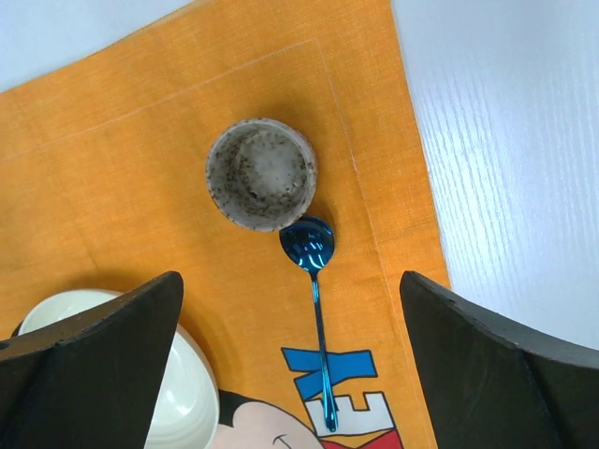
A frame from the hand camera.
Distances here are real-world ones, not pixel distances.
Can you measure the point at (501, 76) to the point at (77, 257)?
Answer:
35.7 cm
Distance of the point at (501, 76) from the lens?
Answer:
22.4 cm
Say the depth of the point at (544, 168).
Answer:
23.6 cm
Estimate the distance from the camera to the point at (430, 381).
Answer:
11.8 cm
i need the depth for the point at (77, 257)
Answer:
32.2 cm
